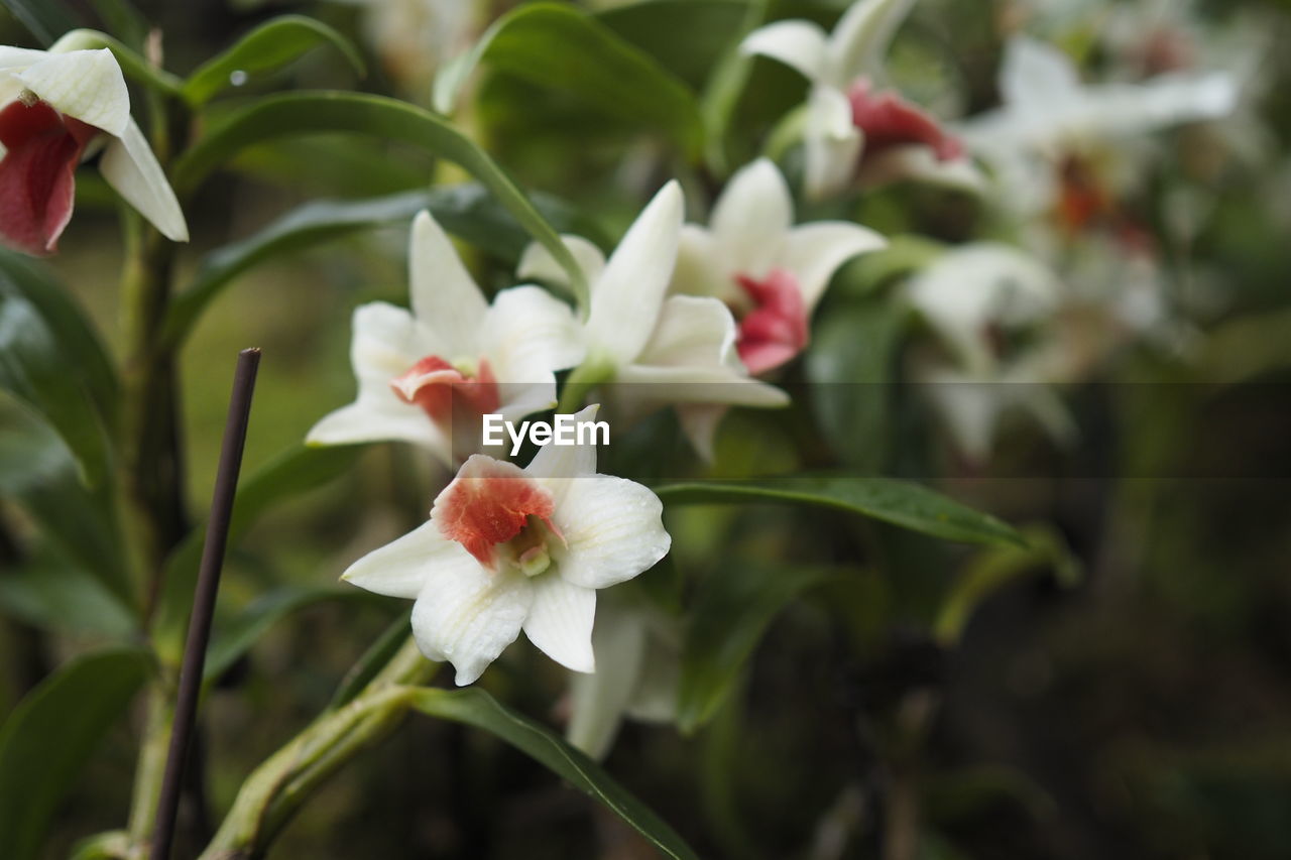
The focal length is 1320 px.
Q1. Measure longest side of the green leaf near 360,215. [millimeters] Just the number.
A1. 96

Q2. In the real world, how wide is the white orchid flower near 517,557? [millimeters] Just the number.
A2. 58

Q3. Before I do anything, I need to know how wide the white petal near 635,280 is. [millimeters] Just the number.
A3. 13

